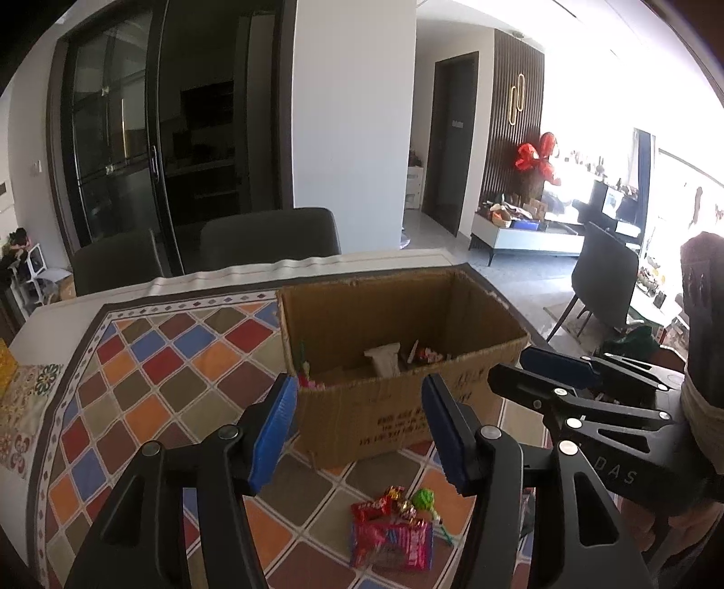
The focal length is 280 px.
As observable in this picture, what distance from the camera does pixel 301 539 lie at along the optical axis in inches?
8.06

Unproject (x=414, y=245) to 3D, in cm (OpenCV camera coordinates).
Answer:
(53.1, -59.8, 259.3)

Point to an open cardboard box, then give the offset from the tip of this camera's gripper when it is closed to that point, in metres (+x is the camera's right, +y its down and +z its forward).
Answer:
(407,407), offset (0.043, 0.053, 0.101)

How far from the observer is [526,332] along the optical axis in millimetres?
245

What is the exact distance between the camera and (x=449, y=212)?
3.076m

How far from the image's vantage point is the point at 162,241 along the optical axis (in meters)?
1.267

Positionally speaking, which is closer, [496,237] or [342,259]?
[342,259]

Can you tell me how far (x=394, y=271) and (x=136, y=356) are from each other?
58.0cm

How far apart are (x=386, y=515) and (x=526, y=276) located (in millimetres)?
2564

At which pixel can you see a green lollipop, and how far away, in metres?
(423, 498), 0.227 metres

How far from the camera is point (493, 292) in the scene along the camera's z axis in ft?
1.911

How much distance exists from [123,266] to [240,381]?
64.2 cm

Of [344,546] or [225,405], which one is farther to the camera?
[225,405]

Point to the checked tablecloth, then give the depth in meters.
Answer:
(158, 362), 0.377 meters

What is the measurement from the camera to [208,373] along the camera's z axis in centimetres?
37.4

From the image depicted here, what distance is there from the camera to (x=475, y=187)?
7.630 ft

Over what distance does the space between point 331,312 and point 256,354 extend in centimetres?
17.2

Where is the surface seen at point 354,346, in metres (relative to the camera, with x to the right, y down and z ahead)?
(-0.006, 0.050, 0.365)

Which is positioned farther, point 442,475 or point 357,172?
point 357,172

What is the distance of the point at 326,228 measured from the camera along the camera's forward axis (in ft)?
2.301

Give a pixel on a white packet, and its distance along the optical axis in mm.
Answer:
(385, 357), 363 mm

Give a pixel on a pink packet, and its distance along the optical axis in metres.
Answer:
(393, 544), 0.194 metres
